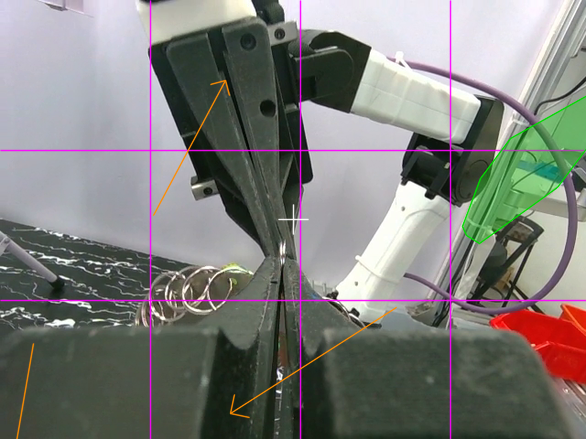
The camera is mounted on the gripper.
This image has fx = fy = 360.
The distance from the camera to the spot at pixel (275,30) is 19 centimeters.
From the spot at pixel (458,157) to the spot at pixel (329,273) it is 47 centimeters.
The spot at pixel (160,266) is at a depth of 75 centimeters.
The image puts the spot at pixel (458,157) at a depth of 41 centimeters.
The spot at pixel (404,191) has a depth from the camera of 47 centimeters.
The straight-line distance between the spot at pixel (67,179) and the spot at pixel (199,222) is 30 centimeters.
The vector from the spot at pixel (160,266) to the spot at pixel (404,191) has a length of 52 centimeters.
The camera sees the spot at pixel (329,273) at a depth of 83 centimeters.
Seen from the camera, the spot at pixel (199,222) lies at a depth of 78 centimeters.
